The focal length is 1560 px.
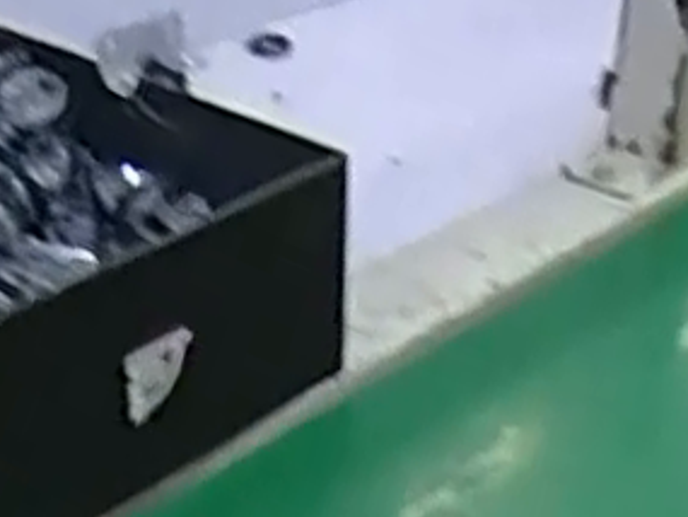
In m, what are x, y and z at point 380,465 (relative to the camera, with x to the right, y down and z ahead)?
(0.013, 0.073, 0.548)

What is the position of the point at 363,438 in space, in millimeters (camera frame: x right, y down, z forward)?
(7, 64, 550)

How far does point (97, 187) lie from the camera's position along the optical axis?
602 millimetres

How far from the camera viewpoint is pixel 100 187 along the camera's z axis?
1.974 feet

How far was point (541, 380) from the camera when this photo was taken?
0.612 m

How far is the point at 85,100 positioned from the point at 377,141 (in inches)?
10.68

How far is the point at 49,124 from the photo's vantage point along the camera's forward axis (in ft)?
1.982

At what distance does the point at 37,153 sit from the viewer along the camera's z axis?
0.600 metres

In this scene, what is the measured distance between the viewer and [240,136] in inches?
22.48

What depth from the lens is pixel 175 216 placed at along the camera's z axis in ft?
1.905

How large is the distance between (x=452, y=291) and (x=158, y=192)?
130mm

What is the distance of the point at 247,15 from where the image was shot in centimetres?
109.6

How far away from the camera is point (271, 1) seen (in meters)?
1.087

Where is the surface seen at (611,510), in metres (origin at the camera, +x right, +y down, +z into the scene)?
(0.104, 0.098, 0.602)
